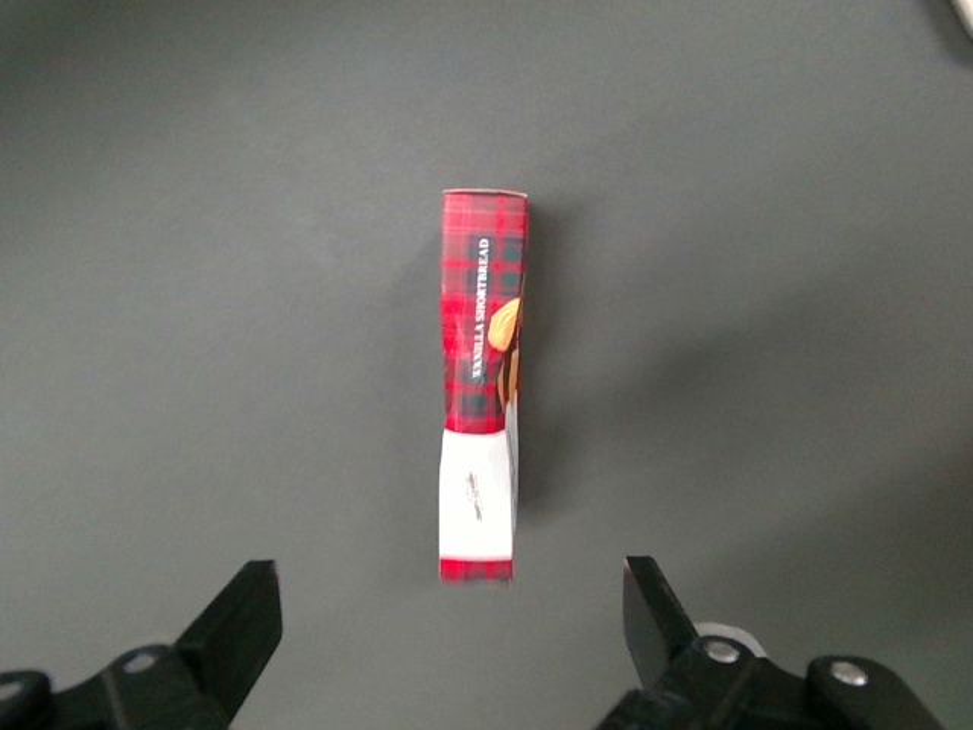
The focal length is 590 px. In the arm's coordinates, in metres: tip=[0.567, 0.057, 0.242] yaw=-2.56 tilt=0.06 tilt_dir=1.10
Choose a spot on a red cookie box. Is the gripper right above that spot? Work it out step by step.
Red cookie box: at (484, 380)
Spot straight below the gripper: (478, 425)
Offset right in the image ≈ 0.003 m
Offset up in the image ≈ 0.023 m
Image right, in the arm's axes = (cos(yaw), sin(yaw)) = (cos(-2.56), sin(-2.56)) = (-0.836, -0.549)
Image up, in the arm's axes = (-sin(yaw), cos(yaw)) = (0.549, -0.836)
Move = offset right × image right + offset up × image up = 0.003 × (-0.836, -0.549) + 0.023 × (0.549, -0.836) = (0.010, -0.021) m
New position = tip + move = (0.567, 0.057) + (0.010, -0.021) = (0.577, 0.036) m
Length of the move = √(0.010² + (-0.021)²) = 0.023 m
Lined up (within 0.02 m)? 0.023 ≥ 0.02, so no
